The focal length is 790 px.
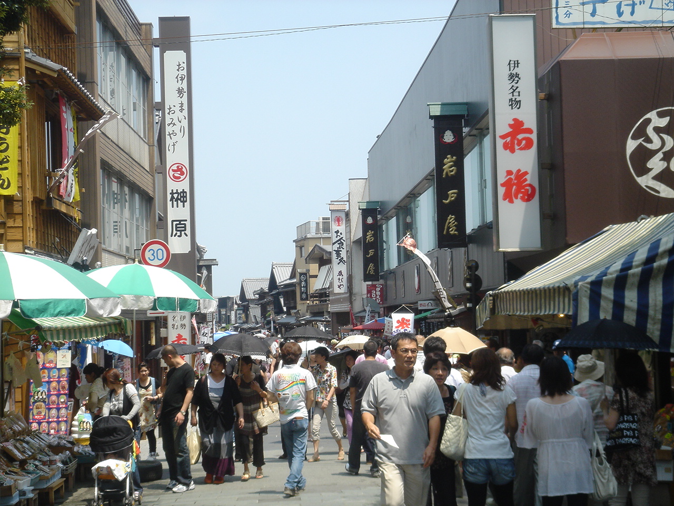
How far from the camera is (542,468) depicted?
6.21 meters

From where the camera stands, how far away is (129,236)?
2312 centimetres

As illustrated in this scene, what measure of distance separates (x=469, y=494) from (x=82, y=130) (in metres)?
14.7

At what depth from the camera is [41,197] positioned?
14.9 meters

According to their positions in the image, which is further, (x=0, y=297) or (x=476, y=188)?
(x=476, y=188)

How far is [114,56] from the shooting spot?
843 inches

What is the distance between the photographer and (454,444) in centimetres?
652

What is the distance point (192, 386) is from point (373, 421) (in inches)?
182

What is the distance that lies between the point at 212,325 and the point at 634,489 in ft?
157

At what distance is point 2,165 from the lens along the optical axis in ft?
44.1

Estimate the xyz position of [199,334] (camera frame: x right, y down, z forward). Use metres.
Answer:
(-7.94, 4.71, 45.66)

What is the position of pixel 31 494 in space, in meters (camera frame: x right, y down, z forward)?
(-3.32, 2.62, 8.56)

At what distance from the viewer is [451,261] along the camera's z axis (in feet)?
80.0

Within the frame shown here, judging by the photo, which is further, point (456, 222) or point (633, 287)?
point (456, 222)

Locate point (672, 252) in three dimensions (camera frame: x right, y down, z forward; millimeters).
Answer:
(2825, -2, 6648)

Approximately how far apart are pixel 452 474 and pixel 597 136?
9892 millimetres

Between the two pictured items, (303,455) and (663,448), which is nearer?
(663,448)

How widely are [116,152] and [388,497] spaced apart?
16141mm

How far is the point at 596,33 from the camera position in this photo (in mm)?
15773

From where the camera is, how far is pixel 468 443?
256 inches

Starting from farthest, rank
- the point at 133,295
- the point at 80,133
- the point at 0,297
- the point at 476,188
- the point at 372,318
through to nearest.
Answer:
the point at 372,318
the point at 476,188
the point at 80,133
the point at 133,295
the point at 0,297

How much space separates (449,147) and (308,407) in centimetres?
1201

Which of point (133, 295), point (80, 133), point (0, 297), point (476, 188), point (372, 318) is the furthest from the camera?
point (372, 318)
